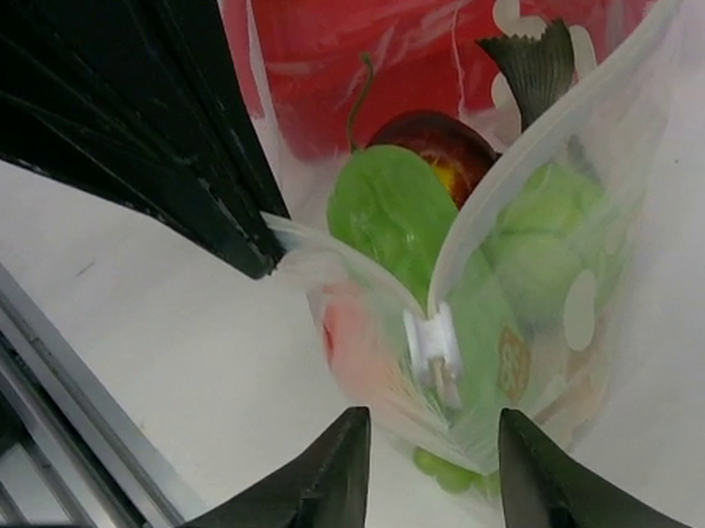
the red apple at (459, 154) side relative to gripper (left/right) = right
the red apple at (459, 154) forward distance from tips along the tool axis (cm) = 16.0
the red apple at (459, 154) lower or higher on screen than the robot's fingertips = higher
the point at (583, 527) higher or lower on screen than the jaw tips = lower
